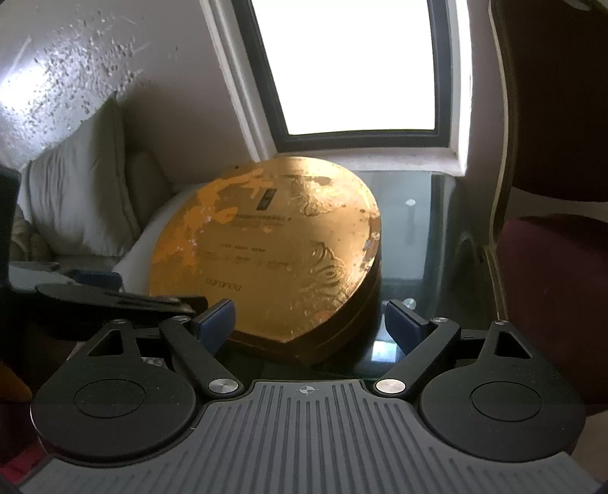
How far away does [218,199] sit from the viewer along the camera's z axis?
46.7cm

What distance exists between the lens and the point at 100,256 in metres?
0.754

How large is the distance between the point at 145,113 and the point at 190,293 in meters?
0.621

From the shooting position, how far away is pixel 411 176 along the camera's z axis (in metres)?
0.617

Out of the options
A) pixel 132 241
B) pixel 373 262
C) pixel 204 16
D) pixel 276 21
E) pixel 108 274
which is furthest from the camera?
pixel 132 241

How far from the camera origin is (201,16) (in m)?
0.438

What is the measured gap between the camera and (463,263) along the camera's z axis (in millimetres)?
430

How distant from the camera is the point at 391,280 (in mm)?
427

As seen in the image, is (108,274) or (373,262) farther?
(373,262)

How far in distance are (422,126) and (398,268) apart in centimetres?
44.3

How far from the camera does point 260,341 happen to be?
300 millimetres

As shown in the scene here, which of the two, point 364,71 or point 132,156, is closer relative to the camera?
point 364,71

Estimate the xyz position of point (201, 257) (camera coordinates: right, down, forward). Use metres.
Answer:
(-0.156, 0.021, 0.387)

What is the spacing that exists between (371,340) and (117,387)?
348mm

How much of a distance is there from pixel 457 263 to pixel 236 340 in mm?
362

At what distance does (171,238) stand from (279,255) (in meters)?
0.209

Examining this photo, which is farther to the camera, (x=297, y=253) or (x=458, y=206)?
(x=458, y=206)

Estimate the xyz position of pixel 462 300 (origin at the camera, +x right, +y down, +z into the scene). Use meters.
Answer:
(0.230, 0.086, 0.381)

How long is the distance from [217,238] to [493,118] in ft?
1.838

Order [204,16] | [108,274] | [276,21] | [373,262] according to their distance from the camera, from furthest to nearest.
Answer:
[276,21], [204,16], [373,262], [108,274]

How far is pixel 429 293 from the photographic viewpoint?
39.8cm

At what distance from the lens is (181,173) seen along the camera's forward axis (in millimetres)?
804

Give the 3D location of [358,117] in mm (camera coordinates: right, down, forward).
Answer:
(129, -336, 700)
